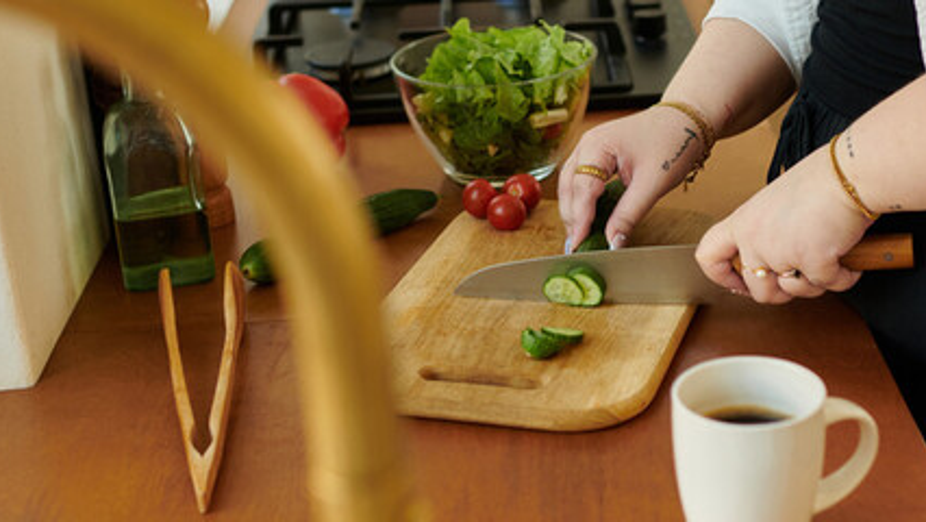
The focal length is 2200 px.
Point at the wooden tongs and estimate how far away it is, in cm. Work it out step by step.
Location: (222, 381)
Edge pixels: (201, 512), (227, 264)
Apparent size = √((227 − 201)² + (512 − 264)²) = 249 px
True size ≈ 17.2 cm
Distance from the camera = focal length × true size ÷ apparent size = 2200 × 17.2 ÷ 249 = 152.0 cm
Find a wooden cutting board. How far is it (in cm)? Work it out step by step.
Location: (490, 331)
Edge pixels: (394, 340), (685, 327)
Apparent size = √((685 − 394)² + (340 − 327)²) = 291 px
True size ≈ 22.1 cm
Distance from the camera = focal length × true size ÷ apparent size = 2200 × 22.1 ÷ 291 = 167.1 cm
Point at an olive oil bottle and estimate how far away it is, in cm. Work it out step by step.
Location: (155, 194)
Edge pixels: (124, 75), (177, 286)
Apparent size = √((177 − 124)² + (286 − 75)²) = 218 px
True size ≈ 17.5 cm
Distance from the camera = focal length × true size ÷ apparent size = 2200 × 17.5 ÷ 218 = 176.6 cm
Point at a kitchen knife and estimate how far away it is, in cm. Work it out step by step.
Location: (651, 270)
Edge pixels: (455, 288), (911, 253)
Apparent size = √((911 − 455)² + (288 − 253)²) = 457 px
True size ≈ 36.3 cm
Distance from the camera = focal length × true size ÷ apparent size = 2200 × 36.3 ÷ 457 = 174.7 cm
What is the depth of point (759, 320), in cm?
174.9
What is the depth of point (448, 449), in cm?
156.3
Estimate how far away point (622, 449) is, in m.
1.556
